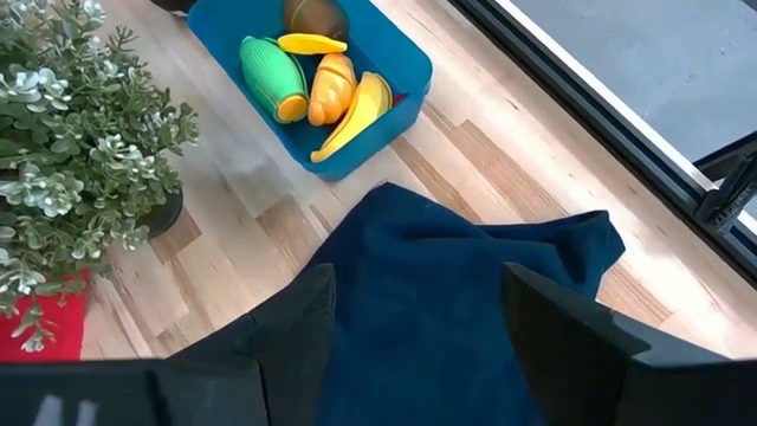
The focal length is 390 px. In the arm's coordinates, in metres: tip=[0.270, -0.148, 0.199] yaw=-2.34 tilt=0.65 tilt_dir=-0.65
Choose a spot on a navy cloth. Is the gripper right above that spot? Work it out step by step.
Navy cloth: at (421, 370)
Going straight down, the gripper lands at: (423, 308)
Gap right in the image ≈ -0.003 m
Gap up in the image ≈ -0.046 m
Image right, in the arm's axes = (cos(yaw), sin(yaw)) = (cos(-2.34), sin(-2.34)) = (-0.696, -0.718)
Image up, in the arm's axes = (-sin(yaw), cos(yaw)) = (0.718, -0.696)
Move = gap right * image right + gap up * image up = -0.003 * (-0.696, -0.718) + (-0.046) * (0.718, -0.696) = (-0.031, 0.034) m
Target = tip + move = (0.270, -0.148) + (-0.031, 0.034) = (0.239, -0.114) m
Length of the move = sqrt((-0.031)^2 + 0.034^2) = 0.046 m
Lined up (within 0.02 m)? 0.046 >= 0.02, so no
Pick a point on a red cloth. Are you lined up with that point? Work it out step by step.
Red cloth: at (72, 329)
Going straight down, the gripper lands at: (423, 308)
Gap right in the image ≈ -0.292 m
Gap up in the image ≈ -0.017 m
Image right, in the arm's axes = (cos(yaw), sin(yaw)) = (cos(-2.34), sin(-2.34)) = (-0.696, -0.718)
Image up, in the arm's axes = (-sin(yaw), cos(yaw)) = (0.718, -0.696)
Move = gap right * image right + gap up * image up = -0.292 * (-0.696, -0.718) + (-0.017) * (0.718, -0.696) = (0.191, 0.221) m
Target = tip + move = (0.270, -0.148) + (0.191, 0.221) = (0.461, 0.073) m
Length of the move = sqrt(0.191^2 + 0.221^2) = 0.292 m
Lined up (within 0.02 m)? 0.292 >= 0.02, so no
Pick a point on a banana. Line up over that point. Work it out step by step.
Banana: at (371, 99)
Going straight down, the gripper lands at: (423, 308)
Gap right in the image ≈ -0.040 m
Gap up in the image ≈ 0.172 m
Image right, in the arm's axes = (cos(yaw), sin(yaw)) = (cos(-2.34), sin(-2.34)) = (-0.696, -0.718)
Image up, in the arm's axes = (-sin(yaw), cos(yaw)) = (0.718, -0.696)
Move = gap right * image right + gap up * image up = -0.040 * (-0.696, -0.718) + 0.172 * (0.718, -0.696) = (0.151, -0.091) m
Target = tip + move = (0.270, -0.148) + (0.151, -0.091) = (0.421, -0.239) m
Length of the move = sqrt(0.151^2 + (-0.091)^2) = 0.176 m
Lined up before the move (within 0.02 m)? 0.176 >= 0.02, so no
